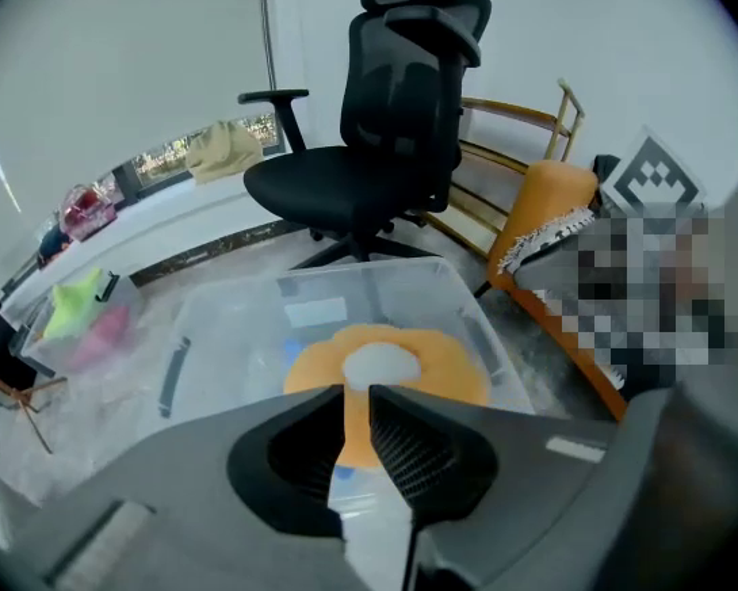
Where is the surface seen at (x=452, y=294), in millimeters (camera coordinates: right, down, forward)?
(183, -1, 432)

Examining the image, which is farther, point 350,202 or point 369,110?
point 369,110

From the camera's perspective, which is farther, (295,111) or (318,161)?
(295,111)

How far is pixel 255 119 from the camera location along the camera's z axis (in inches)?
25.85

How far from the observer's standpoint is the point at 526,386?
538mm

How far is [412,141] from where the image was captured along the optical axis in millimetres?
536

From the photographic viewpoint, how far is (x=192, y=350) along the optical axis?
0.342 meters

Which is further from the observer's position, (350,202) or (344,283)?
(344,283)

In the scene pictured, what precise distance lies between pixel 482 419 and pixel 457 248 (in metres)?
1.047

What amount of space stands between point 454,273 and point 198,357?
58.9 centimetres

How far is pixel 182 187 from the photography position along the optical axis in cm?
65.6

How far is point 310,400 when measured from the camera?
81 millimetres

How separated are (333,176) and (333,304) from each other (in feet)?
0.963

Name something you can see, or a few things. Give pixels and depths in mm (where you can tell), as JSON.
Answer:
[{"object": "bin", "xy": [331, 282], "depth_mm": 458}, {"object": "orange wooden chair", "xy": [539, 213], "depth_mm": 399}, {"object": "pillow", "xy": [383, 363]}, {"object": "black office chair", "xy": [383, 121], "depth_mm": 543}]

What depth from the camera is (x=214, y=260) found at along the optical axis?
2.860ft

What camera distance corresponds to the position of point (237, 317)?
0.452m

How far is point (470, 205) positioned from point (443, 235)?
0.261 metres

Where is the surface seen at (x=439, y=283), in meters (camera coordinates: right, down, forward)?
(0.168, -0.027, 0.477)
